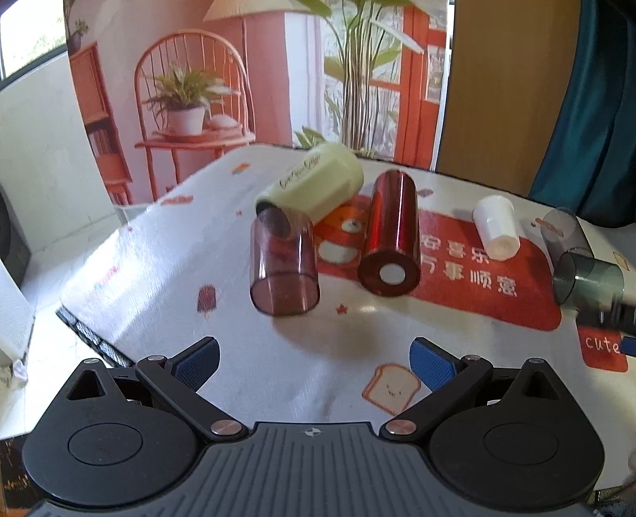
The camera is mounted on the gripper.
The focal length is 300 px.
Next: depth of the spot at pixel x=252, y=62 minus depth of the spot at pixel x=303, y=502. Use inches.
Along the viewing axis, the spot at pixel x=252, y=62 lies beyond the spot at pixel x=303, y=502 by 22.8 inches.

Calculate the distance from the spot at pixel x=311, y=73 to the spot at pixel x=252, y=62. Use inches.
The distance separating the spot at pixel x=311, y=73 and the spot at pixel x=252, y=62 is roughly 6.2 inches.

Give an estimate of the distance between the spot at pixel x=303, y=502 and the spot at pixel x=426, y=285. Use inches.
distance from the spot at pixel x=303, y=502 to the spot at pixel x=426, y=285 is roughly 11.8 inches

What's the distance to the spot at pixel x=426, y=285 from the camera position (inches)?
From the viewpoint of this photo, the spot at pixel x=426, y=285 is 12.2 inches away.

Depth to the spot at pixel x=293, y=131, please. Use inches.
In camera coordinates, the spot at pixel x=293, y=131 has a depth of 29.5 inches.

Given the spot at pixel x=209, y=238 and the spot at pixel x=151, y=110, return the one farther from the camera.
Given the spot at pixel x=209, y=238 and the spot at pixel x=151, y=110, the farther one from the lens is the spot at pixel x=151, y=110.

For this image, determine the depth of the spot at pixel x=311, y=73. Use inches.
From the lens, the spot at pixel x=311, y=73 is about 24.4 inches away.

